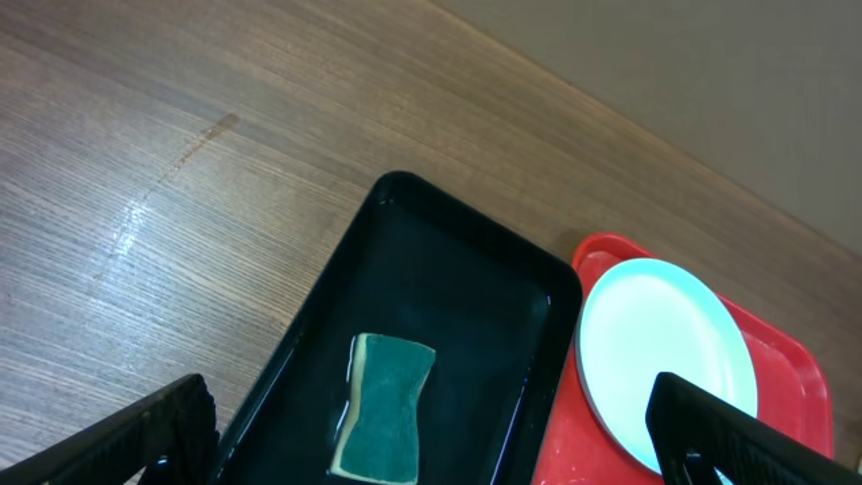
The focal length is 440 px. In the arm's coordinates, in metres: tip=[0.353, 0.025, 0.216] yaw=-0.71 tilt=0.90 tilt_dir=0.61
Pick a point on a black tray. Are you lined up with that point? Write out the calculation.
Black tray: at (435, 280)
Where the gripper would land if lowered vertically: (328, 418)
Offset right in the image: about 0.075 m
Offset up in the image: about 0.104 m
Image right, in the arm's axes = (cos(yaw), sin(yaw)) = (cos(-0.71), sin(-0.71)) = (0.758, -0.652)
Image up, in the arm's axes = (-sin(yaw), cos(yaw)) = (0.652, 0.758)
Move = offset right * image right + offset up * image up = 0.075 * (0.758, -0.652) + 0.104 * (0.652, 0.758) = (0.125, 0.030) m
Goal = tip + move = (0.353, 0.025) + (0.125, 0.030) = (0.478, 0.055) m
Distance to move = sqrt(0.125^2 + 0.030^2) = 0.129 m
Lined up (within 0.02 m)? 0.129 >= 0.02, so no
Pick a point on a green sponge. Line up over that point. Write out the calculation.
Green sponge: at (375, 458)
Where the gripper would land if lowered vertically: (328, 418)
Offset right in the image: about 0.028 m
Offset up in the image: about -0.023 m
Image right, in the arm's axes = (cos(yaw), sin(yaw)) = (cos(-0.71), sin(-0.71)) = (0.758, -0.652)
Image up, in the arm's axes = (-sin(yaw), cos(yaw)) = (0.652, 0.758)
Move = offset right * image right + offset up * image up = 0.028 * (0.758, -0.652) + (-0.023) * (0.652, 0.758) = (0.006, -0.036) m
Goal = tip + move = (0.353, 0.025) + (0.006, -0.036) = (0.359, -0.011) m
Distance to move = sqrt(0.006^2 + (-0.036)^2) = 0.036 m
Already lined up (within 0.02 m)? 0.036 >= 0.02, so no
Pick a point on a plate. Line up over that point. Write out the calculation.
Plate: at (656, 328)
Where the gripper would land if lowered vertically: (328, 418)
Offset right in the image: about 0.290 m
Offset up in the image: about 0.081 m
Image right, in the arm's axes = (cos(yaw), sin(yaw)) = (cos(-0.71), sin(-0.71)) = (0.758, -0.652)
Image up, in the arm's axes = (-sin(yaw), cos(yaw)) = (0.652, 0.758)
Move = offset right * image right + offset up * image up = 0.290 * (0.758, -0.652) + 0.081 * (0.652, 0.758) = (0.273, -0.128) m
Goal = tip + move = (0.353, 0.025) + (0.273, -0.128) = (0.626, -0.103) m
Distance to move = sqrt(0.273^2 + (-0.128)^2) = 0.302 m
Already lined up (within 0.02 m)? 0.302 >= 0.02, so no
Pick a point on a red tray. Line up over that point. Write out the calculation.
Red tray: at (582, 458)
Where the gripper would land if lowered vertically: (328, 418)
Offset right in the image: about 0.198 m
Offset up in the image: about -0.028 m
Image right, in the arm's axes = (cos(yaw), sin(yaw)) = (cos(-0.71), sin(-0.71)) = (0.758, -0.652)
Image up, in the arm's axes = (-sin(yaw), cos(yaw)) = (0.652, 0.758)
Move = offset right * image right + offset up * image up = 0.198 * (0.758, -0.652) + (-0.028) * (0.652, 0.758) = (0.132, -0.150) m
Goal = tip + move = (0.353, 0.025) + (0.132, -0.150) = (0.485, -0.125) m
Distance to move = sqrt(0.132^2 + (-0.150)^2) = 0.200 m
Already lined up (within 0.02 m)? 0.200 >= 0.02, so no
